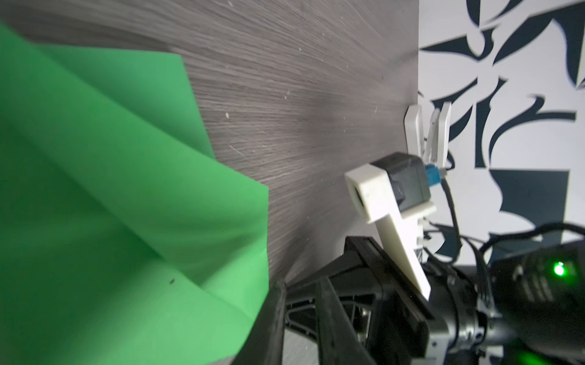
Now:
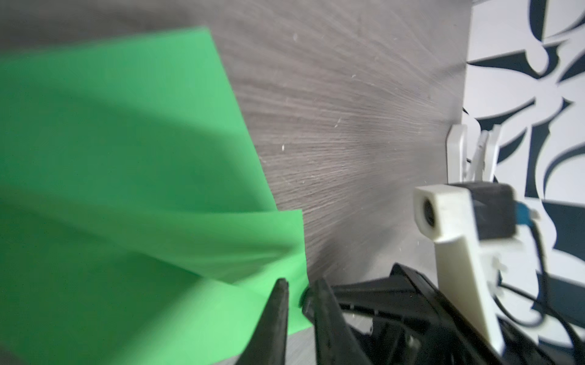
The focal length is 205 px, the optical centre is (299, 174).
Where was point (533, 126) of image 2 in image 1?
[477, 103]
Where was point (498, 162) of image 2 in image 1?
[451, 138]
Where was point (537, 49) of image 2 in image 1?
[476, 33]
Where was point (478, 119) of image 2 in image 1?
[432, 101]
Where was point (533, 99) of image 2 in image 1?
[476, 79]
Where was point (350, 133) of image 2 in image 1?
[301, 106]
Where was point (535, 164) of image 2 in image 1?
[481, 137]
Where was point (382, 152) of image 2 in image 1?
[337, 126]
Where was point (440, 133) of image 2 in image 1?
[398, 113]
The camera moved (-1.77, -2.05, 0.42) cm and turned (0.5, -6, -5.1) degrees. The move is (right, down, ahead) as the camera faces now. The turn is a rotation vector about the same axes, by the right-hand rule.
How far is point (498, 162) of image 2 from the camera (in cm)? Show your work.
Same point in image 1: (451, 138)
Lens distortion: small
Corrected for the turn = (451, 138) rotated by (-0.5, 6, 5.1) degrees = (490, 153)
Shift in y = 153 - 162 = -9 px, too small to triangulate
Depth ≈ 53.0 cm
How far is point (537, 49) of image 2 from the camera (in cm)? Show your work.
Same point in image 1: (476, 33)
Lens distortion: small, but non-square pixels can throw off triangulation
Depth ≈ 46.5 cm
